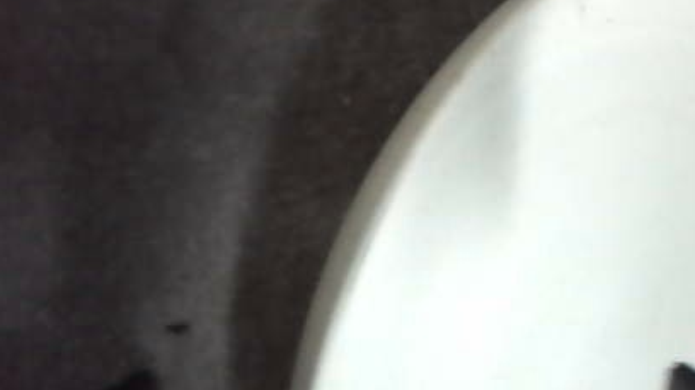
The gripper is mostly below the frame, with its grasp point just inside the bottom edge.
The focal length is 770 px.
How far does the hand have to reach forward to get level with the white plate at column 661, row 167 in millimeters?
Around 75 millimetres forward.

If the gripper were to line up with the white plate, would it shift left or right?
That's right.

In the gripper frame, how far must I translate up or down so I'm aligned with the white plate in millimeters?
13 millimetres up.

